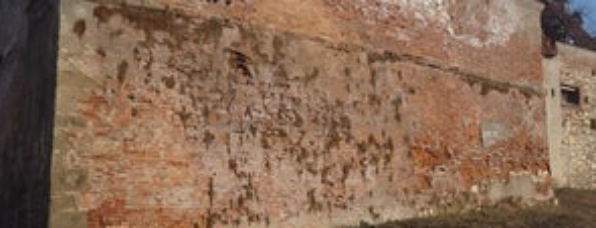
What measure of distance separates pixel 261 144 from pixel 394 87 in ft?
13.7

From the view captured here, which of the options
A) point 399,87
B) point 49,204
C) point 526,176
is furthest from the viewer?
point 526,176

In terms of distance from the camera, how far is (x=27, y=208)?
15300 millimetres

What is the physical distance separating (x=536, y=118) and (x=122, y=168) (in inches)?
527

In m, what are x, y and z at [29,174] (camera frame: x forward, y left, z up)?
(15.54, 4.17, -0.94)

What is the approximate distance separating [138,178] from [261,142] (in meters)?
2.75

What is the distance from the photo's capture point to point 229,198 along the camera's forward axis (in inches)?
634

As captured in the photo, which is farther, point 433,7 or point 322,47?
point 433,7

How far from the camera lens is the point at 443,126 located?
21304 mm

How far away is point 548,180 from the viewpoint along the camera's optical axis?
24881 mm

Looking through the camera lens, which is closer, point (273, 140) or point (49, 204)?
point (49, 204)

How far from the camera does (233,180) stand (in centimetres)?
1622

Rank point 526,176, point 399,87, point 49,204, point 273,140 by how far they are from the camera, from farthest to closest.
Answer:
point 526,176 → point 399,87 → point 273,140 → point 49,204

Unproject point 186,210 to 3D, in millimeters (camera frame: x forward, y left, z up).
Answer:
(15363, 1694, -1471)

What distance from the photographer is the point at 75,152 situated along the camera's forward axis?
14.1m

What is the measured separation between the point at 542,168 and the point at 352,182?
7913 mm

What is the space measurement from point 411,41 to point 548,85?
9.99 meters

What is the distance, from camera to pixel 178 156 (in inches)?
607

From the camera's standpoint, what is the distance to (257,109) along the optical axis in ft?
55.4

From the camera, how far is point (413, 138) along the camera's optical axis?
20.3 metres

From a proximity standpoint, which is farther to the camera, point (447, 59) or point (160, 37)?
point (447, 59)

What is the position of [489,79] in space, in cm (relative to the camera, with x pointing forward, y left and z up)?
(2342, -439, 80)

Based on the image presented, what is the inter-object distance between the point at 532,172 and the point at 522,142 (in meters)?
0.78
